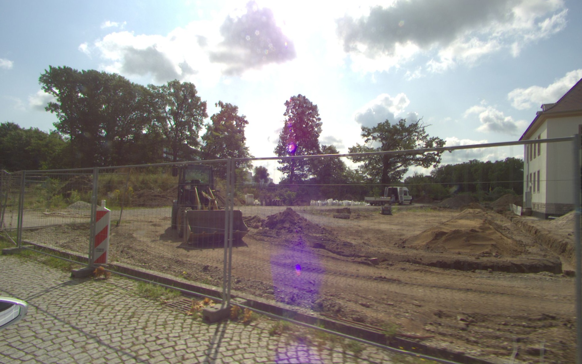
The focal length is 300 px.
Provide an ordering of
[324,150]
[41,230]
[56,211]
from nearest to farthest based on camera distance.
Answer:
[41,230] → [56,211] → [324,150]

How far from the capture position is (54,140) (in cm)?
7289

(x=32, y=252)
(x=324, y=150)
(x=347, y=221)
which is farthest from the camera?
(x=324, y=150)

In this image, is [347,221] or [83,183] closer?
[347,221]

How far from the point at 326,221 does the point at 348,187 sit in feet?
119

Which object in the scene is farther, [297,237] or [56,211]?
[56,211]

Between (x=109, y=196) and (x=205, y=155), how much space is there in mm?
47516

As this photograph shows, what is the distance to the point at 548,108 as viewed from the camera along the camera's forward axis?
33.6 meters

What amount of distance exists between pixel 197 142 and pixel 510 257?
2498 inches

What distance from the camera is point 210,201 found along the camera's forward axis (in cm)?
1145

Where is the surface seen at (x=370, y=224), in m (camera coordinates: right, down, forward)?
(5.48, 2.43, 20.68)

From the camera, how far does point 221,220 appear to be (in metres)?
9.71

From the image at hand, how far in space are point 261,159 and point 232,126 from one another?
62.8 metres

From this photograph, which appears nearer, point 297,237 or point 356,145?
point 297,237

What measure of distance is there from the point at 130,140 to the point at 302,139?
40694 millimetres

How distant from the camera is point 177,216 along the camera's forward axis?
1030 centimetres

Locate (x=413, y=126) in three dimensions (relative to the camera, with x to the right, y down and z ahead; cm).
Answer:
(2701, -1313, 6601)

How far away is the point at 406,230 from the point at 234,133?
51928mm

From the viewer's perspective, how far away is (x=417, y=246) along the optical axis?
11385 millimetres

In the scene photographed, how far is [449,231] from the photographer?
11.4 m

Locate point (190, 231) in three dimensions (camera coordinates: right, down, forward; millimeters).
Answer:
(-2887, 1216, 8529)

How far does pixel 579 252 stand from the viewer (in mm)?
12397

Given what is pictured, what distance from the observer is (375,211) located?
33412 mm
